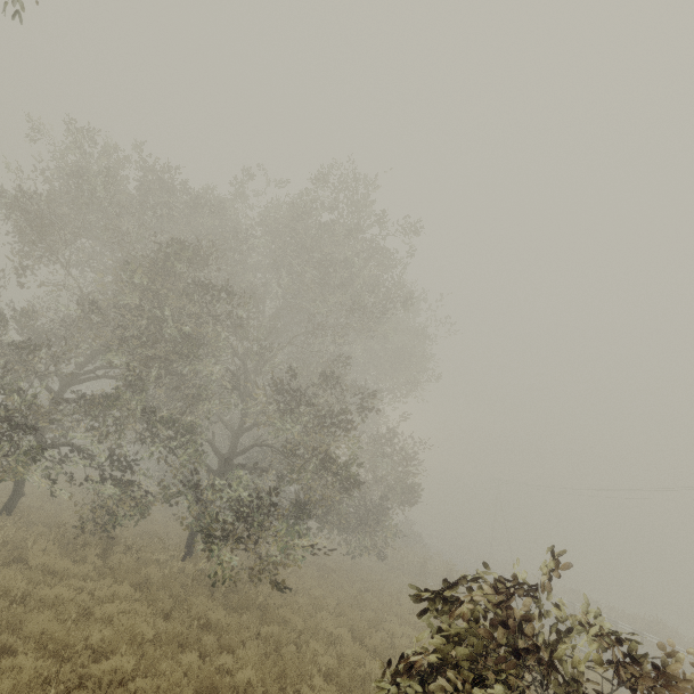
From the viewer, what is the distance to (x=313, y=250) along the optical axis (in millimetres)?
14444

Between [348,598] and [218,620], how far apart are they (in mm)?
6970

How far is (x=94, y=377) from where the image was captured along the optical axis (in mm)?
13399

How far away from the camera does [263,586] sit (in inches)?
480

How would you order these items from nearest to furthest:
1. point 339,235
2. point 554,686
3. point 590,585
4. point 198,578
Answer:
1. point 554,686
2. point 198,578
3. point 339,235
4. point 590,585

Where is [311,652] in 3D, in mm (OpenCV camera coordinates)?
(-822, 7060, 8454)

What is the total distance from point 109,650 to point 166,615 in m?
3.28

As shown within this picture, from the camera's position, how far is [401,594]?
17.7 metres

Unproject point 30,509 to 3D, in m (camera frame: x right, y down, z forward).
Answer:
(-12.13, 6.21, 13.90)

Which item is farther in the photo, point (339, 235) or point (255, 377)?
point (255, 377)

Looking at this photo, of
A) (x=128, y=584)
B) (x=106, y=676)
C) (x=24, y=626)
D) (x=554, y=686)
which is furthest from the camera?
(x=128, y=584)

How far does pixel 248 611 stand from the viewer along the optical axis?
1056 centimetres

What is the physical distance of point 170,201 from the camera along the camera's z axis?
44.3 feet

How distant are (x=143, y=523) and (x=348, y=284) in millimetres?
14723

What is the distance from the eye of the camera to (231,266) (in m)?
15.1

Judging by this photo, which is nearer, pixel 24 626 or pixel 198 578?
pixel 24 626

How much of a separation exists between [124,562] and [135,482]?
8.74ft

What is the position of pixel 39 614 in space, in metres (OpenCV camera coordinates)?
(-6.36, 5.51, 7.50)

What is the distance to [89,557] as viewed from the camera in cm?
1080

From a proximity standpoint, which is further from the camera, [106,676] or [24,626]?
[24,626]

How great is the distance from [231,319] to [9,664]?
929 cm
